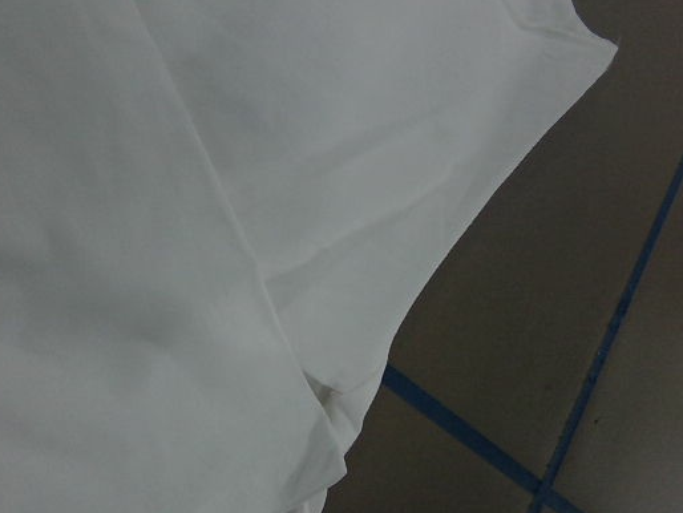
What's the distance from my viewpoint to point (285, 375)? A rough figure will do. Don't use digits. Twenty-five centimetres.
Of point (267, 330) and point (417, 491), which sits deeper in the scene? Point (417, 491).
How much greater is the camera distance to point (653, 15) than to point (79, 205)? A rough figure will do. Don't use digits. Twenty centimetres.
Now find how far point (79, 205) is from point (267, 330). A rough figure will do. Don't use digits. Eight centimetres.
